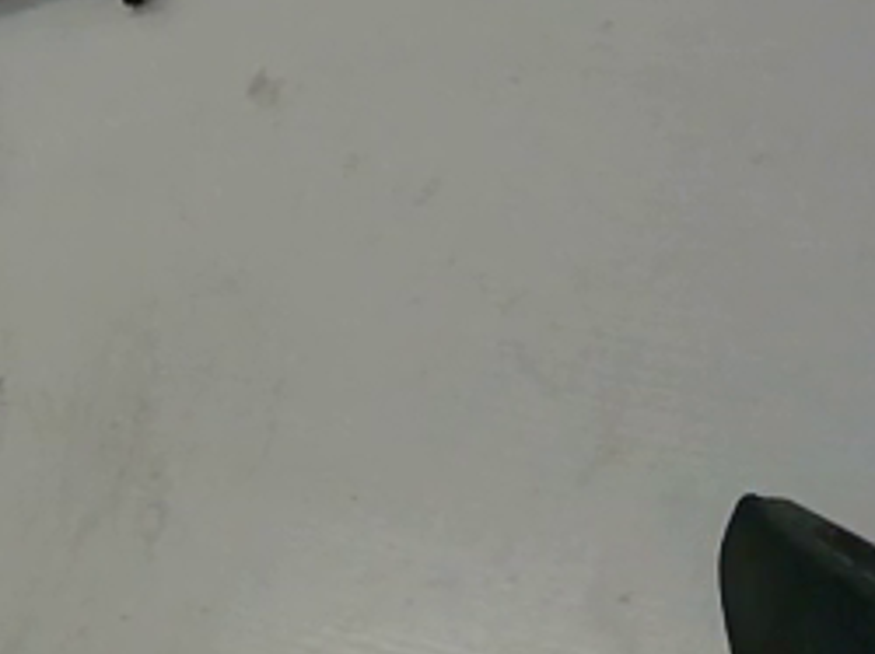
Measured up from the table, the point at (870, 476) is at 0.0 cm.
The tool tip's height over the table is 29.1 cm.
